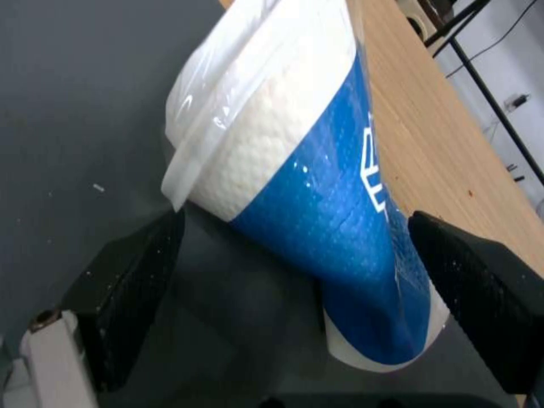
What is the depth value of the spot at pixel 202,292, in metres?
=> approx. 0.118 m
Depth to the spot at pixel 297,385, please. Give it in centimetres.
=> approx. 12.5 cm
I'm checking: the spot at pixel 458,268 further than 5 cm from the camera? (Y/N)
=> Y
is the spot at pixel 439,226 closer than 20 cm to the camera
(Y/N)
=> Y
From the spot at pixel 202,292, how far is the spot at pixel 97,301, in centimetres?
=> approx. 5.2 cm
